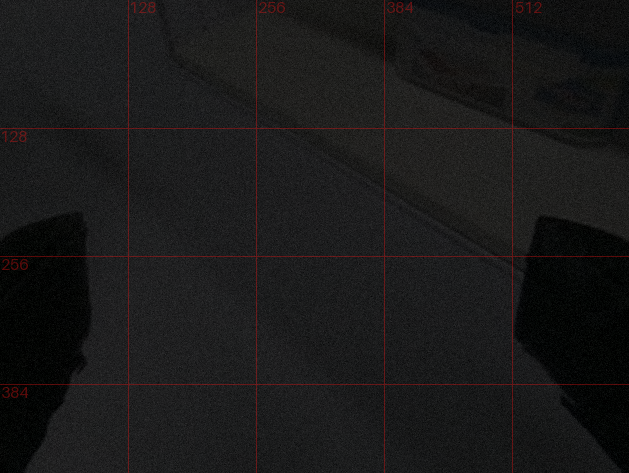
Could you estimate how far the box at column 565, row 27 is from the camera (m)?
0.236
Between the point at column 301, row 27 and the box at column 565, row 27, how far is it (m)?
0.171
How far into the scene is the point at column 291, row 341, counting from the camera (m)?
0.217
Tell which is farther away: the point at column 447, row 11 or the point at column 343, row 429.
point at column 447, row 11
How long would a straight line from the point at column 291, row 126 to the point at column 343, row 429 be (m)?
0.162
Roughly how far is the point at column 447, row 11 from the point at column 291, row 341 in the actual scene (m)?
0.161
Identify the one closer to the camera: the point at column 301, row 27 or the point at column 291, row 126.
point at column 291, row 126
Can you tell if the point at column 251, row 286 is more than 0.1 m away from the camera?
yes
